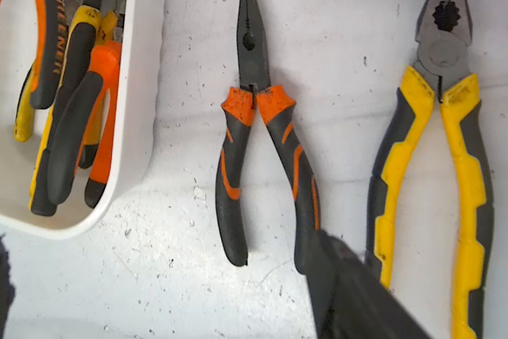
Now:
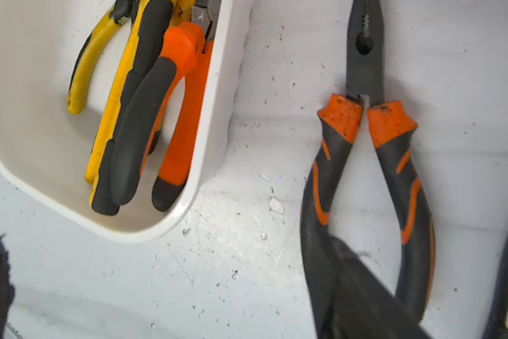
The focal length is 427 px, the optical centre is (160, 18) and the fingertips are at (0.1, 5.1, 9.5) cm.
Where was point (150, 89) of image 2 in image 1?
[79, 101]
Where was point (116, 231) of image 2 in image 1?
[56, 230]
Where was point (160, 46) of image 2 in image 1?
[87, 63]
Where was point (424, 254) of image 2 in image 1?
[309, 207]
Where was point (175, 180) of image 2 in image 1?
[102, 178]
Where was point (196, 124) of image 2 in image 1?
[114, 123]
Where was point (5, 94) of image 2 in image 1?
out of view
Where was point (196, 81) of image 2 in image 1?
[115, 87]
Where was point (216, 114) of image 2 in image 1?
[131, 113]
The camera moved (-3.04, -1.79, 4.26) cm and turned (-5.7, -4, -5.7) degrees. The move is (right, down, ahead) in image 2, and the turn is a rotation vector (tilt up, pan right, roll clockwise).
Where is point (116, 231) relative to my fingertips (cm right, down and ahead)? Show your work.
Same point in image 1: (56, 230)
Lens distortion: small
With the camera's turn undone = (56, 230) rotated by (5.7, 4, 5.7) degrees = (73, 168)
Shift in y = 168 - 231 = -63 px
Pixels from centre = 168 - 18 = 150 px
Depth = (focal length × move down - pixels from centre × move ahead) / shift = (427 × (-1.79) - 150 × 4.26) / (-63) = (-764.33 - 639) / (-63) = -1403.33 / (-63) = 22.3 cm
Right of the camera ≈ -2.3 cm
Down from the camera ≈ 10.3 cm
Offset = (right, down, depth) - fingertips = (-2.3, 10.3, 22.3) - (0.1, 5.1, 9.5) = (-2.4, 5.2, 12.8) cm
Between the fingers? no
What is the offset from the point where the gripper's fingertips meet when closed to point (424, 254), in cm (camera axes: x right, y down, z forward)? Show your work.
Same point in image 1: (309, 207)
Lens distortion: small
With the camera's turn undone = (309, 207) rotated by (5.7, 4, 5.7) degrees = (319, 177)
Shift in x = 319 - 424 = -105 px
Pixels from centre = 319 - 160 = 159 px
Depth = (focal length × move right - pixels from centre × move ahead) / shift = (427 × (-3.04) - 159 × 4.26) / (-105) = (-1298.08 - 677.34) / (-105) = -1975.42 / (-105) = 18.8 cm
Right of the camera ≈ 11.6 cm
Down from the camera ≈ 9.7 cm
Offset = (right, down, depth) - fingertips = (11.6, 9.7, 18.8) - (0.1, 5.1, 9.5) = (11.5, 4.6, 9.3) cm
Between the fingers? no
